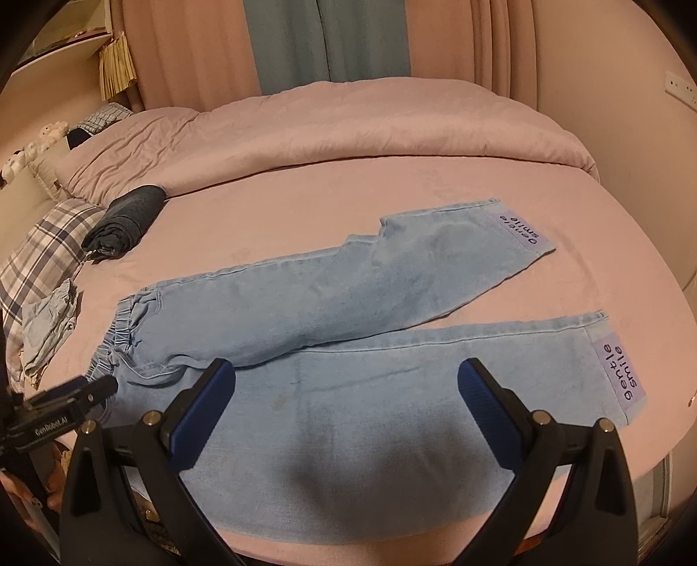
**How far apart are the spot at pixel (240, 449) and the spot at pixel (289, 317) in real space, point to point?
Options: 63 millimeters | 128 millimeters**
128 millimeters

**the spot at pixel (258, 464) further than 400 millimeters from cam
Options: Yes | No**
No

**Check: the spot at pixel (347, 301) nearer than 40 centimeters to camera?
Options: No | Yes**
Yes

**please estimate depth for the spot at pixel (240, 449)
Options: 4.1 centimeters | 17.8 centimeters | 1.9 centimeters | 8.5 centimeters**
17.8 centimeters

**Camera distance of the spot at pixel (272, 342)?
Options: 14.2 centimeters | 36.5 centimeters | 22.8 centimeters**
22.8 centimeters

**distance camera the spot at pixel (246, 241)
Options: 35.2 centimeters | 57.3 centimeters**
35.2 centimeters

